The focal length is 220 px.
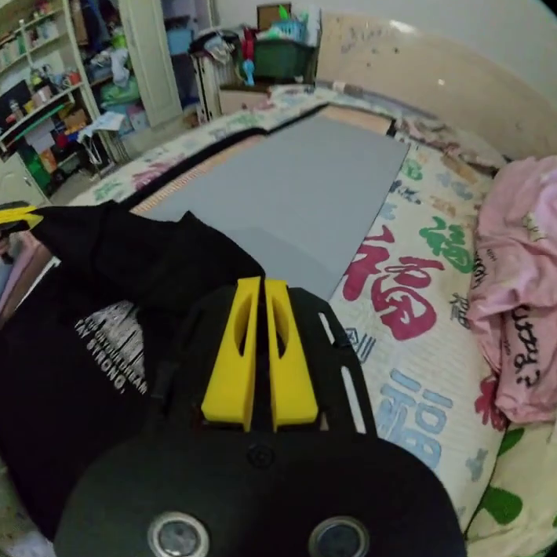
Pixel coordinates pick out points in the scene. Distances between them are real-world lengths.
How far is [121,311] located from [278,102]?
1.22m

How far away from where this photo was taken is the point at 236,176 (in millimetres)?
504

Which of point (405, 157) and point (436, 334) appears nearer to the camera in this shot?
point (436, 334)

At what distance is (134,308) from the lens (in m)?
0.30

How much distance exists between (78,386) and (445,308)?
1.984 ft

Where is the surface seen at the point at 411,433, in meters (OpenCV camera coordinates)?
(0.178, 0.199, 0.218)

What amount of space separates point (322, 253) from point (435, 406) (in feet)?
0.97

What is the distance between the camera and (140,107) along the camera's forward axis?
1.59 metres

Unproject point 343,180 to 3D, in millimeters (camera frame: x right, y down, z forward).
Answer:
(161, -241, 505)

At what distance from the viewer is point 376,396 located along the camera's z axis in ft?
0.81

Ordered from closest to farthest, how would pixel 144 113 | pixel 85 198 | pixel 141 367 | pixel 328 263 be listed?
1. pixel 141 367
2. pixel 328 263
3. pixel 85 198
4. pixel 144 113

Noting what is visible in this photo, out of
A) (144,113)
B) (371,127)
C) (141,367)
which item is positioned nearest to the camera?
(141,367)

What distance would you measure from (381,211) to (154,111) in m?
2.50

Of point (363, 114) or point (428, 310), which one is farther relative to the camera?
point (363, 114)

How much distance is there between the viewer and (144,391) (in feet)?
0.77

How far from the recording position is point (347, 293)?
0.33 meters

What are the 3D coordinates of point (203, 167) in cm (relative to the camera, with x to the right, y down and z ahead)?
(-20.0, -30.4, 54.0)

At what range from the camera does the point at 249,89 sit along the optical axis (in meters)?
1.21

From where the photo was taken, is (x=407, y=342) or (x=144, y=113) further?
(x=144, y=113)

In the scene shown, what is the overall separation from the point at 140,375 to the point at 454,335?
18.91 inches

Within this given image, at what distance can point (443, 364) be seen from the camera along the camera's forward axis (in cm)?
26.7

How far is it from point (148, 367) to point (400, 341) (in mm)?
351

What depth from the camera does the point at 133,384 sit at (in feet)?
0.78
